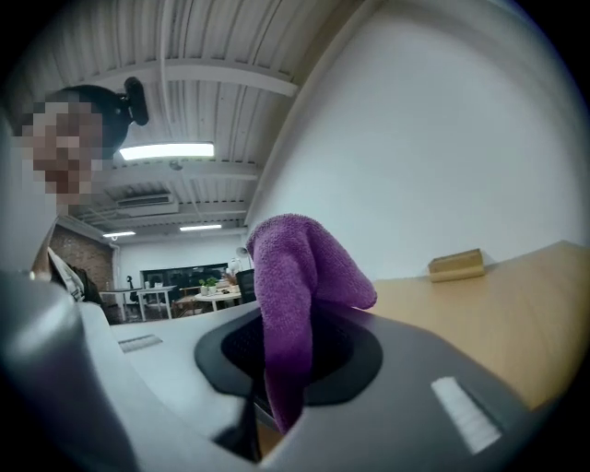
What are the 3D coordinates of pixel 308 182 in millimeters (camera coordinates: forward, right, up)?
(1343, 154, 483)

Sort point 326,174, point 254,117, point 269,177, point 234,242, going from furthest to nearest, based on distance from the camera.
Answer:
point 234,242 → point 269,177 → point 254,117 → point 326,174

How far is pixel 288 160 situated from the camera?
1.630 metres

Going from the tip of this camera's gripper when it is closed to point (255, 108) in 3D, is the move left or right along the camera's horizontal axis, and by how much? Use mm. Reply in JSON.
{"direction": "left", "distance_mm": 454}

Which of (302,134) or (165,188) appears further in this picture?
(165,188)

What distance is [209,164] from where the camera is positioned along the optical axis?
2034mm

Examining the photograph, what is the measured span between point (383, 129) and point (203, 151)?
65.58 inches

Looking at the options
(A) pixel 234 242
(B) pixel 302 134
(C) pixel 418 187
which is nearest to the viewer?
(C) pixel 418 187

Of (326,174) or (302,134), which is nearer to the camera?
(326,174)

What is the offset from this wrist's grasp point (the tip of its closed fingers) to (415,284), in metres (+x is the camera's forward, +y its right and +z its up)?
(0.359, 0.537, -0.181)

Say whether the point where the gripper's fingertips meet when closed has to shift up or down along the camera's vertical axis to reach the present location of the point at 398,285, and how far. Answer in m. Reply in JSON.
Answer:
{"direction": "down", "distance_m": 0.203}

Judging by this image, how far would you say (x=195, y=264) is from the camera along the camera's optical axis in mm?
3680

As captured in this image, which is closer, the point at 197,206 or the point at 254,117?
the point at 254,117

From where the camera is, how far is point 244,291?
3.352 ft

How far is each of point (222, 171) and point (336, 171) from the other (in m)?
1.977

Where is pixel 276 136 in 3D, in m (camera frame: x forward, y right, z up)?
(1.560, -0.212, 1.180)

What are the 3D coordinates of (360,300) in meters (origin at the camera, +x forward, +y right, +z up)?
(0.080, 0.044, -0.046)

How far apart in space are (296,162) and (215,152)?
1.435 m

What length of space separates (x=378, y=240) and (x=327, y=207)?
1.676 feet

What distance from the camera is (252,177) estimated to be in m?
2.388

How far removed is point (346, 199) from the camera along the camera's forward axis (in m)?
0.971

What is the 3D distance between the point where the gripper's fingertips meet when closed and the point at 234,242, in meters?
4.586

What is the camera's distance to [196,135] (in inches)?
58.61

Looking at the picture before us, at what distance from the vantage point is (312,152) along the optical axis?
1.211 m

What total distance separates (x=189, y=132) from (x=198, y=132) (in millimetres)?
131

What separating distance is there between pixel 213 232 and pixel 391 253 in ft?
14.704

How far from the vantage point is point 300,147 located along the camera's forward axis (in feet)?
4.471
